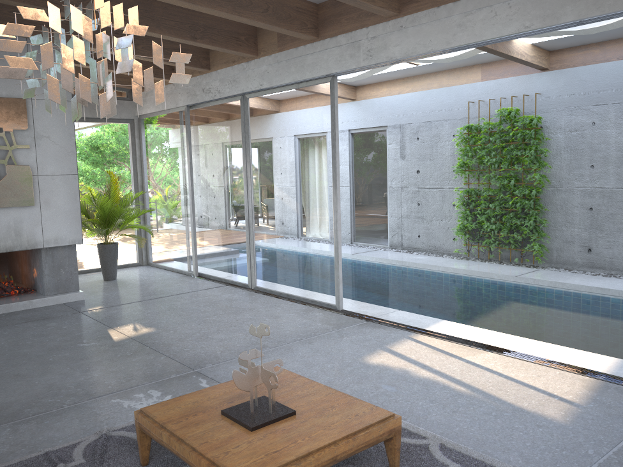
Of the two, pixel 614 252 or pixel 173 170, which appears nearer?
pixel 614 252

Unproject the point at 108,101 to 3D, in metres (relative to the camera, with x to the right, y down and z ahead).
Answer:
(-0.83, -0.54, 2.30)

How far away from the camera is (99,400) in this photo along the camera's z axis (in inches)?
168

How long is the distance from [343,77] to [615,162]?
4.74 metres

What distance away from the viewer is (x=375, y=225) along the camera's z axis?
11916 millimetres

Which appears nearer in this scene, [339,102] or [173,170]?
[173,170]

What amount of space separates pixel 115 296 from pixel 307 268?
111 inches

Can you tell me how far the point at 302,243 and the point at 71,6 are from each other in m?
5.14

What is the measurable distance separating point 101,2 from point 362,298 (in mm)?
5863

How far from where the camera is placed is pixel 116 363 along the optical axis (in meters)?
5.08

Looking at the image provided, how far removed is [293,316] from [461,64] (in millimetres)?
5775

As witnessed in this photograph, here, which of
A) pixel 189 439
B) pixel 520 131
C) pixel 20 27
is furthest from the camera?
pixel 520 131

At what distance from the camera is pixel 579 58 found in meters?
8.47

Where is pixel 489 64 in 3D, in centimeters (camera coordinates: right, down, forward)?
(302, -287, 958)

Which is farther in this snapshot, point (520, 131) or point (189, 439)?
point (520, 131)

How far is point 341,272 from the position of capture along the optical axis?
670 centimetres

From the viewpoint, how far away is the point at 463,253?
33.6 ft

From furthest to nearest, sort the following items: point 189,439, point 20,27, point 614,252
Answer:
1. point 614,252
2. point 189,439
3. point 20,27

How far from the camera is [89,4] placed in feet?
7.41

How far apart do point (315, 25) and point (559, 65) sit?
4.48 m

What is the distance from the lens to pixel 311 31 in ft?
20.5

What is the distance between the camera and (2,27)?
203cm

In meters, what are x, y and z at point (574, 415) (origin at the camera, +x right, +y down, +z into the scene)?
(1.76, 1.22, 3.80)
